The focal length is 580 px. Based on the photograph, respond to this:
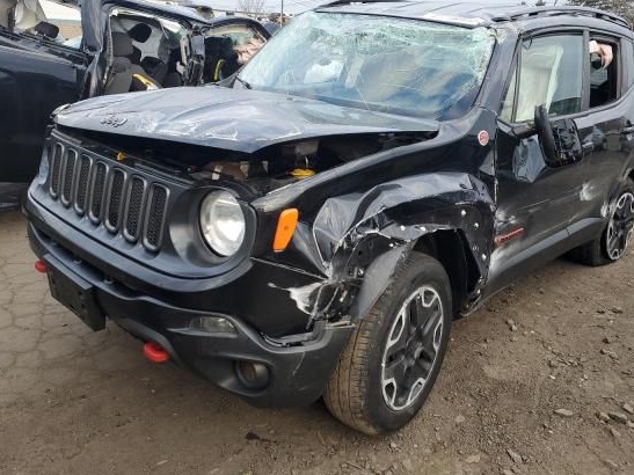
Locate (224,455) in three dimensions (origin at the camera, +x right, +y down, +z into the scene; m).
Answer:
(-0.39, 0.92, 2.48)

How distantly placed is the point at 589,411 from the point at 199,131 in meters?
2.30

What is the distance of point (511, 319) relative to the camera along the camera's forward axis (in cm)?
383

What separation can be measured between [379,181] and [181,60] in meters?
4.53

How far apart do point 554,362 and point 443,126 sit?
1615 millimetres

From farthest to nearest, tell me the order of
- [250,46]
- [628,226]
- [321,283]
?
1. [250,46]
2. [628,226]
3. [321,283]

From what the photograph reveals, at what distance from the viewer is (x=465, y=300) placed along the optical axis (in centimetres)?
291

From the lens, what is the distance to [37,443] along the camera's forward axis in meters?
2.50

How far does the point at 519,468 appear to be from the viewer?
97.9 inches

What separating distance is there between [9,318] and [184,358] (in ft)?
6.58

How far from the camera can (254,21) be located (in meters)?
7.53

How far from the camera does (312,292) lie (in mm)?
1994

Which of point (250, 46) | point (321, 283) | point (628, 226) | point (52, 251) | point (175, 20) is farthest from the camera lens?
point (250, 46)

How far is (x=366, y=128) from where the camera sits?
224 centimetres

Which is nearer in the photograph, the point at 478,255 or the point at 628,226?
the point at 478,255

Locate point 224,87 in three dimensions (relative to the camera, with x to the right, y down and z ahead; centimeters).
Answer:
(-55, -89, 345)

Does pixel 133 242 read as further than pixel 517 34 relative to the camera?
No

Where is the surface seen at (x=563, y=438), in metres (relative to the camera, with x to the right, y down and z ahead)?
(1.13, 0.92, 2.68)

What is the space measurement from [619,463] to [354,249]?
5.18ft

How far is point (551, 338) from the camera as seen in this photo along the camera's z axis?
3.60 metres

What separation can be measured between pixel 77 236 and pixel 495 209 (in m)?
1.92

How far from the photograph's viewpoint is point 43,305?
3677mm

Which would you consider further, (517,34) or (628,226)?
(628,226)
